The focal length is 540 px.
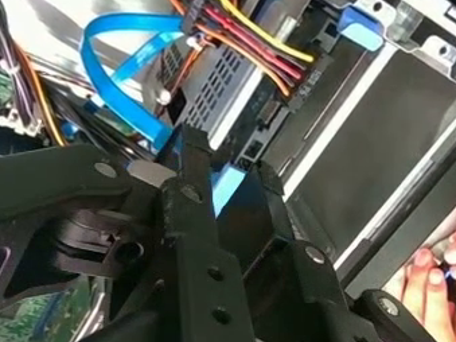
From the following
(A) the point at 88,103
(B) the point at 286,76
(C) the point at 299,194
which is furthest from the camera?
(C) the point at 299,194

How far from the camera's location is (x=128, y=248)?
11.7 centimetres

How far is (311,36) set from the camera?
0.21 m

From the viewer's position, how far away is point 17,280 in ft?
0.32

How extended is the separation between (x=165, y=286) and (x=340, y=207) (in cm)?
21.6

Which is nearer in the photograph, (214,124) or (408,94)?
(214,124)

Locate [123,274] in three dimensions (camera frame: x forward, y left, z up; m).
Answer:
(0.115, 0.023, -0.023)

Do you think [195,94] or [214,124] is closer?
[214,124]

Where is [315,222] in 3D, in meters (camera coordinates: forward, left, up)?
(0.311, -0.050, -0.030)

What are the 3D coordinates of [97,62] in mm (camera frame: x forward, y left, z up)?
(187, 46, 38)

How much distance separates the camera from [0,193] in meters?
0.09

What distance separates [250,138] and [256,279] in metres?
0.10

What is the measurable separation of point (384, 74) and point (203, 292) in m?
0.25

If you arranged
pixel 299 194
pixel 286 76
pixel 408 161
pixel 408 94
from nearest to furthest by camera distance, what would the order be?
pixel 286 76, pixel 408 161, pixel 408 94, pixel 299 194

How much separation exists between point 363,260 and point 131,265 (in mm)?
159

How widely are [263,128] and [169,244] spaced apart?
0.13 m

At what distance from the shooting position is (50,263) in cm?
10.6

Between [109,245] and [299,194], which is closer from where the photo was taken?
[109,245]

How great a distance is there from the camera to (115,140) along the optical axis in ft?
0.98

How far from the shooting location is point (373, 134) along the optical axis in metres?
0.29

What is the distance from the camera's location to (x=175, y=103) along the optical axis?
0.940ft

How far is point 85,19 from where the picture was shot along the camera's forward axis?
0.33 m
